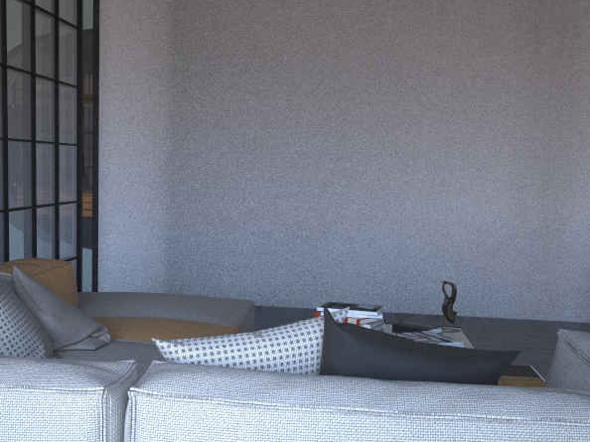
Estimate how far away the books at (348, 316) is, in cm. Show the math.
Endpoints: (314, 315), (383, 319)
Actual size ≈ 30.3 cm
Size in pixels = √((383 - 314)² + (319 - 315)²) = 69 px
Focal length ≈ 880 px
Distance = focal length × actual size / size in pixels = 880 × 30.3 / 69 = 386.4 cm
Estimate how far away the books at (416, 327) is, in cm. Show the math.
Endpoints: (392, 327), (440, 327)
Actual size ≈ 21.1 cm
Size in pixels = 440 - 392 = 48 px
Distance = focal length × actual size / size in pixels = 880 × 21.1 / 48 = 386.8 cm
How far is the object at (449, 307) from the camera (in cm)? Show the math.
Endpoints: (449, 281), (448, 325)
Actual size ≈ 19.4 cm
Size in pixels = √((449 - 448)² + (325 - 281)²) = 44 px
Distance = focal length × actual size / size in pixels = 880 × 19.4 / 44 = 388.0 cm
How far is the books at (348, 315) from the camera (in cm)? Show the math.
Endpoints: (314, 314), (382, 315)
Actual size ≈ 29.9 cm
Size in pixels = √((382 - 314)² + (315 - 314)²) = 68 px
Distance = focal length × actual size / size in pixels = 880 × 29.9 / 68 = 386.9 cm
